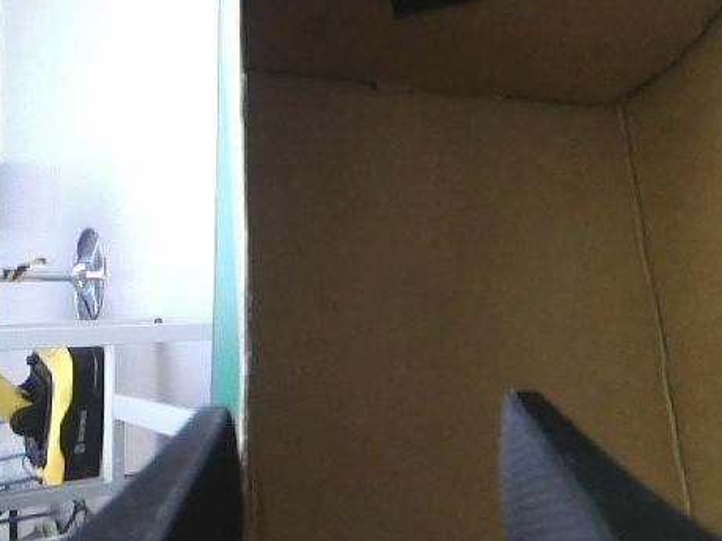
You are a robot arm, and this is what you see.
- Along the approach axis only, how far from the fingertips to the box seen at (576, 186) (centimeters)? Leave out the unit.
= 12.7
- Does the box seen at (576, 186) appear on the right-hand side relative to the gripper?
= yes
